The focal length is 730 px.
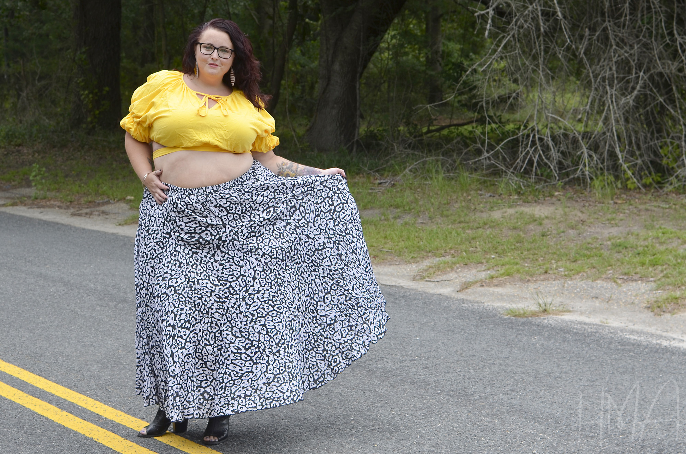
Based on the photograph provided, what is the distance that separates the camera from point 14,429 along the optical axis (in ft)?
12.1

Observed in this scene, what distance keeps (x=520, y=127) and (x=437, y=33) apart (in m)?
7.81

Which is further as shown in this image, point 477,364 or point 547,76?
point 547,76

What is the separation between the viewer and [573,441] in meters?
3.56

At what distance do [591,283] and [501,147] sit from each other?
234 inches

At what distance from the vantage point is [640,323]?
5.56 m

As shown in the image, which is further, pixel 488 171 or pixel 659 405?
pixel 488 171

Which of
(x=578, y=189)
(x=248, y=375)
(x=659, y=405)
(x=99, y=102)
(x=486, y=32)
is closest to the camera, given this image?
(x=248, y=375)

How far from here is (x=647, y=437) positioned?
11.8 feet

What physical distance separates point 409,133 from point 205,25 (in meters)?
11.9

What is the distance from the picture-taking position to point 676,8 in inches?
408

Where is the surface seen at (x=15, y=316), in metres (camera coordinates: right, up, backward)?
(-2.54, -0.69, -5.62)

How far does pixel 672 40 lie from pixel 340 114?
677 cm

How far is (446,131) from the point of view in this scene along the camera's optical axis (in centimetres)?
1574

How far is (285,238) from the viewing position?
3.49 m

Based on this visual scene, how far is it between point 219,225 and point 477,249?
5.12 m

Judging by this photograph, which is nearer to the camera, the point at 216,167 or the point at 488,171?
the point at 216,167

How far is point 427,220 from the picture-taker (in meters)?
9.75

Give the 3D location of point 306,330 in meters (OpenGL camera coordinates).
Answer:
(-0.18, -0.50, -3.49)

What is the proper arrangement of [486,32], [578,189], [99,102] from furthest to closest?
1. [99,102]
2. [578,189]
3. [486,32]

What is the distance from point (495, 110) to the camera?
11531mm

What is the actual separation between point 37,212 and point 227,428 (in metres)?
8.70

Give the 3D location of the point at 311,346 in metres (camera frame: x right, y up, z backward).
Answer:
(-0.15, -0.58, -3.51)
